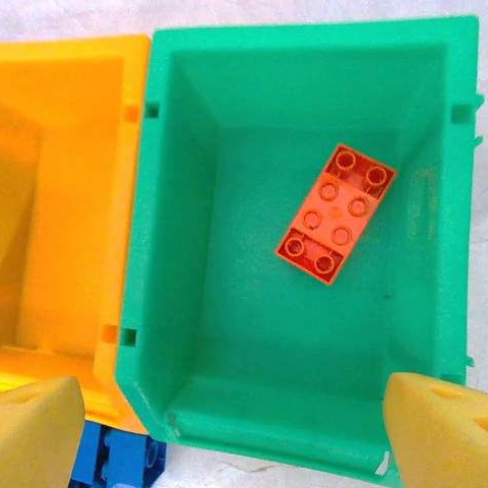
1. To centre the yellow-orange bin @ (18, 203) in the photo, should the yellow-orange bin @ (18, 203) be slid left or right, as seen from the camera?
right
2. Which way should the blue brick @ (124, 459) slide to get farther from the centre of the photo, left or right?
left
